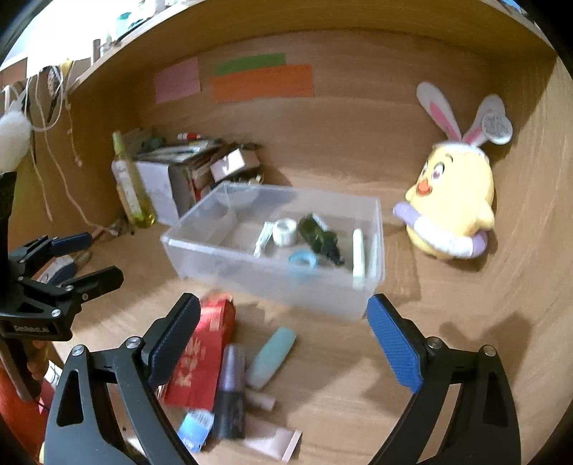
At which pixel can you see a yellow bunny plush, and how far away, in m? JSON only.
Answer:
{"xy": [451, 204], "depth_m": 0.218}

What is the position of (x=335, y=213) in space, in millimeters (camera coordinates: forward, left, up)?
(330, -82, 37)

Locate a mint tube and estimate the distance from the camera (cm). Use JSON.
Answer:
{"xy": [271, 357], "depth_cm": 19.1}

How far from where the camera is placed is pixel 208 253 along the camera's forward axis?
233mm

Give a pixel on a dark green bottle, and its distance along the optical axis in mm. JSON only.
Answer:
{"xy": [317, 235], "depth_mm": 295}

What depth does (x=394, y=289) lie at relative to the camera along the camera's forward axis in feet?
0.842

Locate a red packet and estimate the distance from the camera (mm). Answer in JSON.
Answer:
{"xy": [202, 353], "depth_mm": 180}

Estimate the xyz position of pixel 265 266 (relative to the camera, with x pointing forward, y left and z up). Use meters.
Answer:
(0.216, 0.016, -0.028)

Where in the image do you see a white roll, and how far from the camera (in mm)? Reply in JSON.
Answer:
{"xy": [284, 230], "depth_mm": 325}

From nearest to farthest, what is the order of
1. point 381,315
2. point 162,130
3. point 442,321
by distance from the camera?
1. point 381,315
2. point 442,321
3. point 162,130

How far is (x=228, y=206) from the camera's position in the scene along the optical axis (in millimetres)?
382

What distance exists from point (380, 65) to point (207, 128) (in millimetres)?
373

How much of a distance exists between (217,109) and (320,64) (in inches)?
9.00

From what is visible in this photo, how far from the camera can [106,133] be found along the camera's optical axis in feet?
1.213

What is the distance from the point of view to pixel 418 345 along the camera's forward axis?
64 millimetres

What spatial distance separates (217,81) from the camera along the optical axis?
353 millimetres

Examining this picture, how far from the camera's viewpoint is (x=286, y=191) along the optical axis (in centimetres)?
33.3

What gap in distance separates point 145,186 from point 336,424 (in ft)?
1.612

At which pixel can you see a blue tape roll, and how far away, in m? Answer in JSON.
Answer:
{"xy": [303, 258], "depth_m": 0.294}

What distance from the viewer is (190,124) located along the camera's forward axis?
43.0cm

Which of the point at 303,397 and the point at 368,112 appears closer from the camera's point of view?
the point at 303,397

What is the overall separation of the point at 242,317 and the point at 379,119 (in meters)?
0.371

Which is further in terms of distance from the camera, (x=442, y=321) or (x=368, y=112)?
(x=368, y=112)
